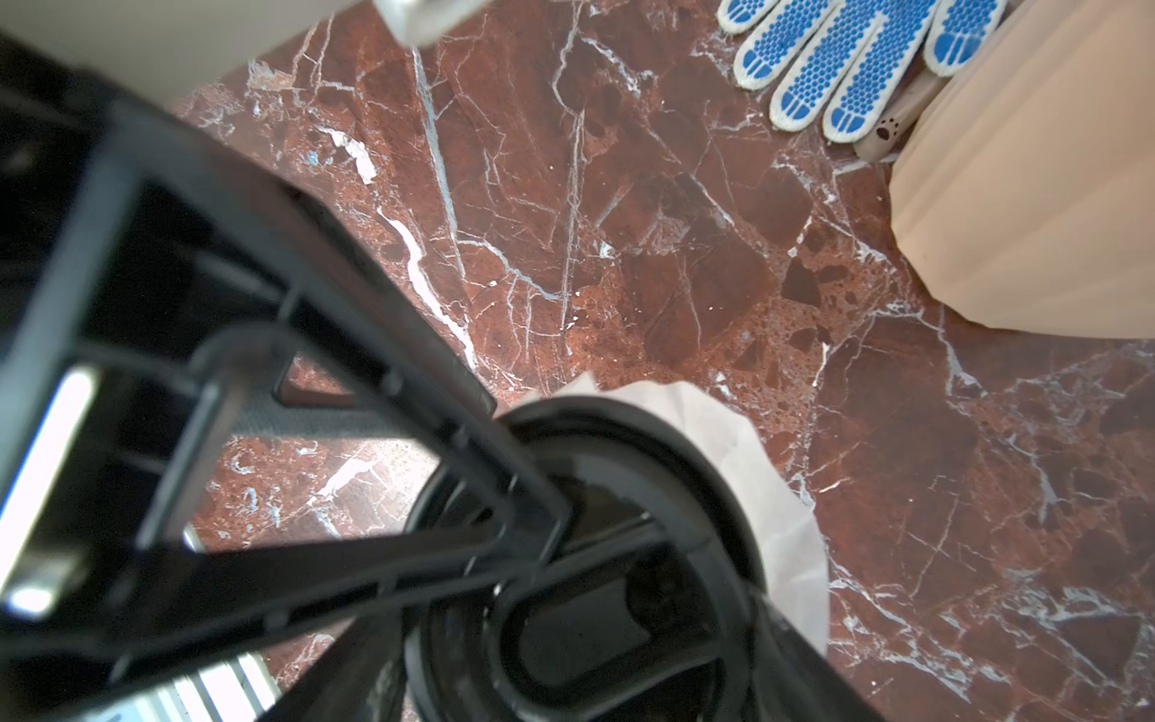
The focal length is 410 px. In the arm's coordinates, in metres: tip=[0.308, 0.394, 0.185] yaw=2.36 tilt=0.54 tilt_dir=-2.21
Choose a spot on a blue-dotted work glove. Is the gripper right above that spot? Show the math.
Blue-dotted work glove: at (856, 38)
Going straight down, the gripper lands at: (588, 464)
Offset right in the image ≈ 0.171 m
Offset up in the image ≈ 0.257 m
Image right, in the arm's axes = (cos(yaw), sin(yaw)) = (cos(2.36), sin(2.36)) = (-0.710, 0.704)
Image up, in the arm's axes = (-sin(yaw), cos(yaw)) = (-0.704, -0.710)
Move = offset right × image right + offset up × image up = 0.171 × (-0.710, 0.704) + 0.257 × (-0.704, -0.710) = (-0.302, -0.062) m
Target = tip + move = (0.308, 0.394) + (-0.302, -0.062) = (0.006, 0.332) m
Distance to move = √((-0.302)² + (-0.062)²) = 0.308 m
Lined up (within 0.02 m)? 0.308 ≥ 0.02, so no
